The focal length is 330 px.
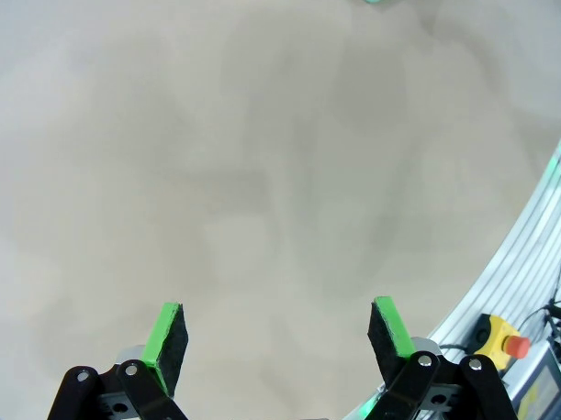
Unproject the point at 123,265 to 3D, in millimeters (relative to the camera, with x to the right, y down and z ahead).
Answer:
(-127, 44, 246)

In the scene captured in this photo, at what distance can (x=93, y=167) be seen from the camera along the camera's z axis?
0.234m

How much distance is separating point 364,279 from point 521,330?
1.746 ft

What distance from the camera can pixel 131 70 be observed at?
0.766 feet

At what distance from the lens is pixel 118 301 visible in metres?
0.247

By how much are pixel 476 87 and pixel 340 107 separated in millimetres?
169

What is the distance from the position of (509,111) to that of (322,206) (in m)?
0.258

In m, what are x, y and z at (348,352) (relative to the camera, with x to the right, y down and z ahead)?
(0.065, 0.135, 0.291)

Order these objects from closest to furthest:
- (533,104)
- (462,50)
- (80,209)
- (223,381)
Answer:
(80,209)
(223,381)
(462,50)
(533,104)

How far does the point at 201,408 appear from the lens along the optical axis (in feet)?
0.880

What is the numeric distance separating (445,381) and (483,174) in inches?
11.29

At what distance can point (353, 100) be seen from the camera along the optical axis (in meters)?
0.271

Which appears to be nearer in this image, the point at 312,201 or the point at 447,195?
the point at 312,201

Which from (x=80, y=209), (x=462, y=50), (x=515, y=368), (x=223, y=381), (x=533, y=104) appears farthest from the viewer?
(x=515, y=368)

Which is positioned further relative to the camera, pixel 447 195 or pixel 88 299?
pixel 447 195

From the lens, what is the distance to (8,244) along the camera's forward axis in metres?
0.222

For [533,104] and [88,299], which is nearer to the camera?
[88,299]

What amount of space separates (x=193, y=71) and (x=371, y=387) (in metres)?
0.340

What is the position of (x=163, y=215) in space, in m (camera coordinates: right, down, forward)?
(-0.091, 0.004, 0.249)

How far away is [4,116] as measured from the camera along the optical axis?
21.1 cm

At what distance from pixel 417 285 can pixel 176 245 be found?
0.224 meters

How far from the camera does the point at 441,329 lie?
481mm

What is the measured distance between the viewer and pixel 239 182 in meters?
0.259
